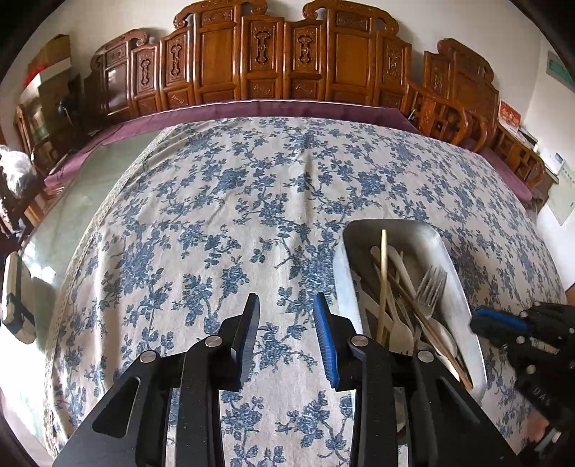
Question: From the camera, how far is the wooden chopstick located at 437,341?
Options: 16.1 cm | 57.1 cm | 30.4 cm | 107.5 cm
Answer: 16.1 cm

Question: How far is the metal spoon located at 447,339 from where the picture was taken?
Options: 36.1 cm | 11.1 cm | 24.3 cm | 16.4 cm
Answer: 16.4 cm

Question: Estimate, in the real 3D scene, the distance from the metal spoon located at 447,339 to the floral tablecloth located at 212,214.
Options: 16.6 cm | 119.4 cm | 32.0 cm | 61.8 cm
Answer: 32.0 cm

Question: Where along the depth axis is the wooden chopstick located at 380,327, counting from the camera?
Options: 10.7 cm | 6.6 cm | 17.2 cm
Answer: 17.2 cm

